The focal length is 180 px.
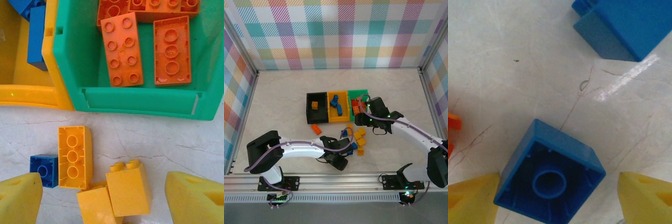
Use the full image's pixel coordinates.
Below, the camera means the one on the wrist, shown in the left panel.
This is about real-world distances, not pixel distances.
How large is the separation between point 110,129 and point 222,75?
0.12m

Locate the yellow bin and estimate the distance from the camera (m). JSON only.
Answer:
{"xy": [18, 93], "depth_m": 0.186}

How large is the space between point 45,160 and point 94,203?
0.07 m

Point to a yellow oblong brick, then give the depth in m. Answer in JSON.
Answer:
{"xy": [75, 156], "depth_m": 0.191}

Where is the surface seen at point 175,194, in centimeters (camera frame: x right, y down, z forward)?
(2.8, 3.7, 8.4)

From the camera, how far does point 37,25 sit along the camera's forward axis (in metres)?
0.20

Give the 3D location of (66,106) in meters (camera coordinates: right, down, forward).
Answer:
(-0.045, -0.005, 0.179)

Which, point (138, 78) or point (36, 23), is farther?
point (36, 23)

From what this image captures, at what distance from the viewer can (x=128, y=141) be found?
0.20 metres

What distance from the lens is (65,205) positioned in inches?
8.20

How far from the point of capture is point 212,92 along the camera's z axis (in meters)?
0.13

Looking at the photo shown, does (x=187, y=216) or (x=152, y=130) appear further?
(x=152, y=130)

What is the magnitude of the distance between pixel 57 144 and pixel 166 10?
184mm

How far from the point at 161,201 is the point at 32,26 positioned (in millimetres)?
230

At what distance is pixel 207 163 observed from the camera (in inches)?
6.85

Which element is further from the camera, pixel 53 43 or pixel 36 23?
pixel 36 23

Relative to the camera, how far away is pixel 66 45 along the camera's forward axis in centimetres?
13.6

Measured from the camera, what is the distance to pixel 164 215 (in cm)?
17.9

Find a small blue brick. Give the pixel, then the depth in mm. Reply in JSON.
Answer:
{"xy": [44, 170], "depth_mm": 198}

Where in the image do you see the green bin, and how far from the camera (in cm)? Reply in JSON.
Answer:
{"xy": [139, 100], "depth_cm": 15.5}

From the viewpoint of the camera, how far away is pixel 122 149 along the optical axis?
0.20m
